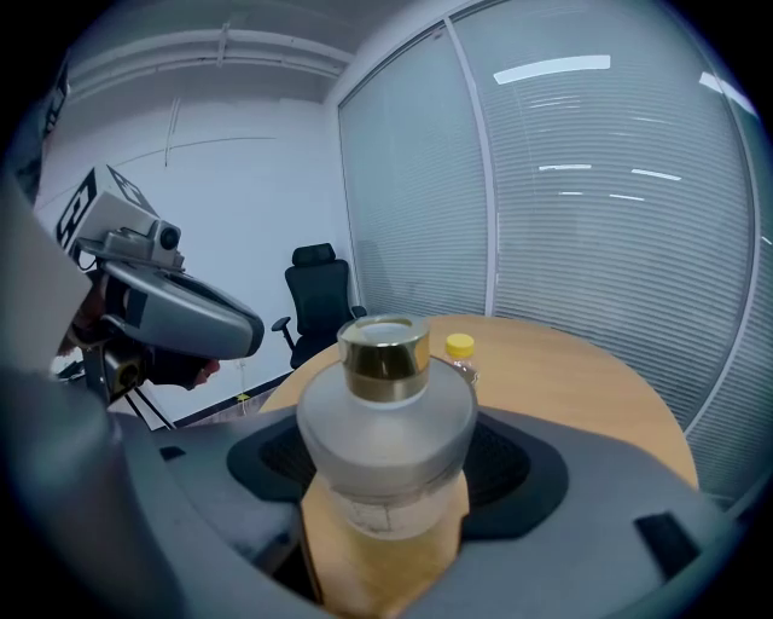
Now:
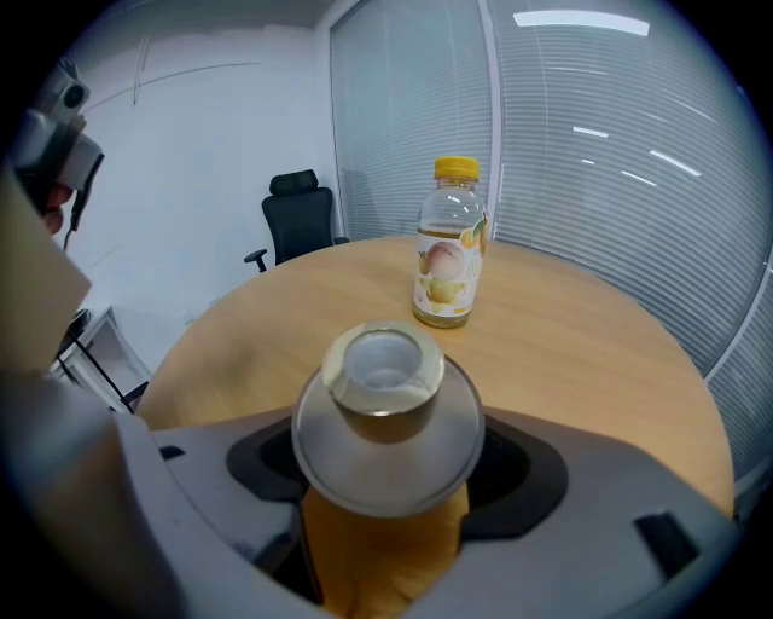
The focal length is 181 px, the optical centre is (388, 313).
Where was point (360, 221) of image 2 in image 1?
[374, 288]
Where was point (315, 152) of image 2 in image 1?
[331, 226]
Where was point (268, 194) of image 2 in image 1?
[291, 264]
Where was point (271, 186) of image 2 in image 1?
[293, 258]
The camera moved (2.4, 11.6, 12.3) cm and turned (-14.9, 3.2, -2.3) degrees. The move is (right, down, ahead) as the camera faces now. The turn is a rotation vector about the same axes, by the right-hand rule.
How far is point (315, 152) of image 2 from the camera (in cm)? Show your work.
In image 1: (331, 226)
Lens distortion: too large to triangulate
Depth ≈ 108.9 cm
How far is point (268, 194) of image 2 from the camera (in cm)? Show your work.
In image 1: (291, 264)
Lens distortion: too large to triangulate
Depth ≈ 105.2 cm
